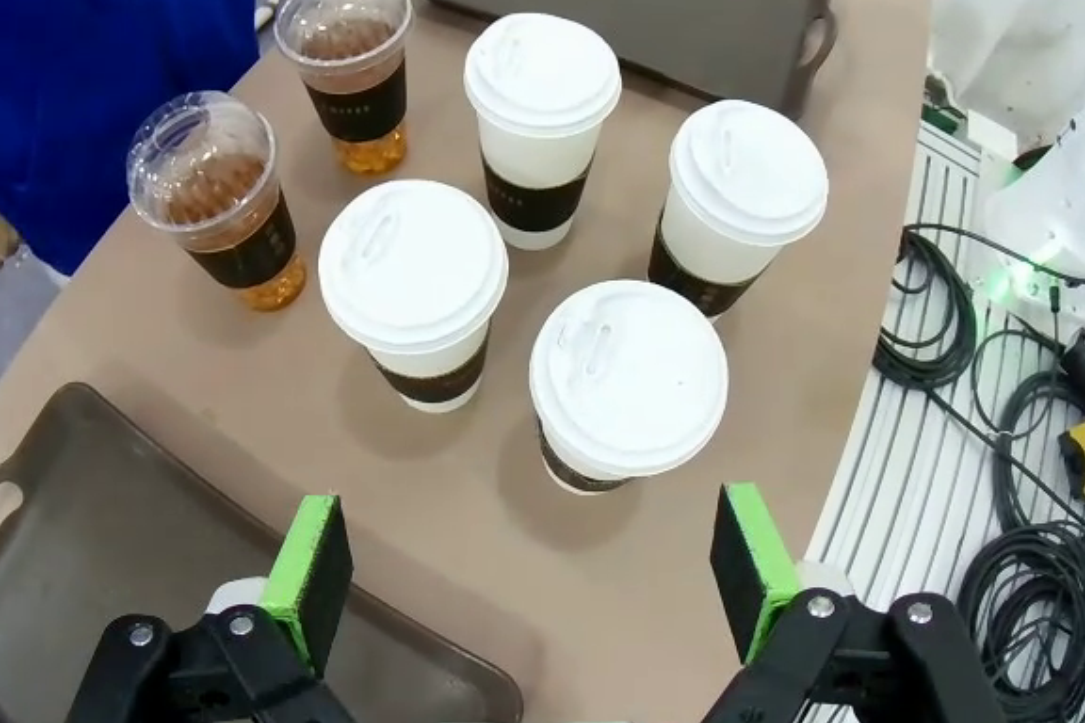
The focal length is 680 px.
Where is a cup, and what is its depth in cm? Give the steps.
Position in the image: (541, 76)
Endpoints: (480, 141), (607, 115)
Size in the image = √((607 − 480)² + (141 − 115)²) = 130 px
Real size ≈ 7.6 cm
Distance from the camera = focal length × real size ÷ size in the image = 680 × 7.6 ÷ 130 = 39.8 cm
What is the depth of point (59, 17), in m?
0.469
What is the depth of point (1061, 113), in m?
1.169
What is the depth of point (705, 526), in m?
0.416
